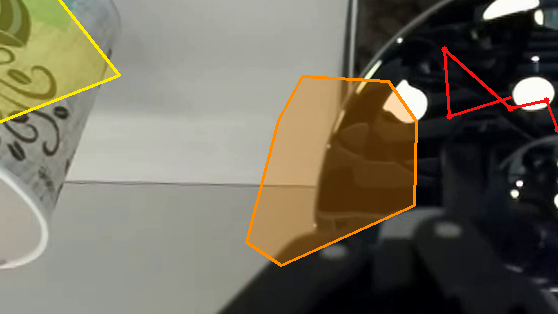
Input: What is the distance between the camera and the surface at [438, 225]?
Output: Around 4.9 inches
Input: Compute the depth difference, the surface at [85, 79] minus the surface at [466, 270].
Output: Around 9.2 inches
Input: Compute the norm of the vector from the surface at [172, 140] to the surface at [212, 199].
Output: Around 1.7 inches
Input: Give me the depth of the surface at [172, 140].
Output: Around 17.2 inches
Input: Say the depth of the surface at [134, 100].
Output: Around 16.4 inches
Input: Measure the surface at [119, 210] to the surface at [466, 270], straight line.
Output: Around 14.8 inches
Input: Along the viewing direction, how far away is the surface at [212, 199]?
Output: Around 18.0 inches
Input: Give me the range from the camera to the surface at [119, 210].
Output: Around 18.3 inches
